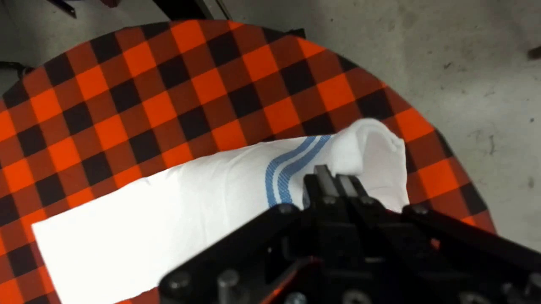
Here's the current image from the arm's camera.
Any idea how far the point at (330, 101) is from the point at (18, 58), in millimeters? Best guess: 1464 millimeters.
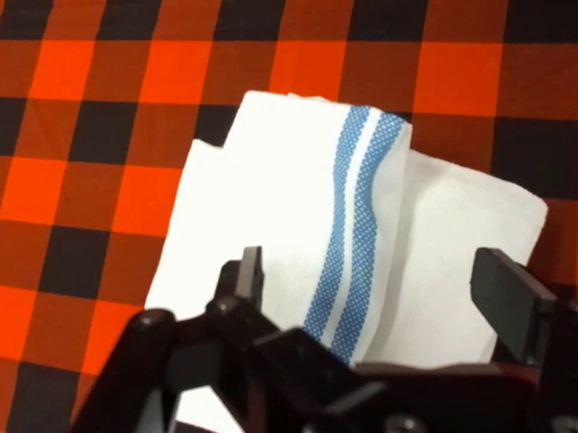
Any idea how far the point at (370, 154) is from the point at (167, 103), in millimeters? Best guess: 145 millimeters.
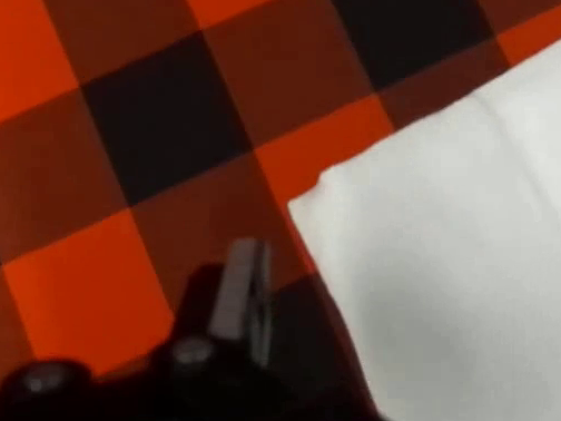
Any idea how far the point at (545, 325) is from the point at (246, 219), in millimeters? Best guess: 94 millimeters.
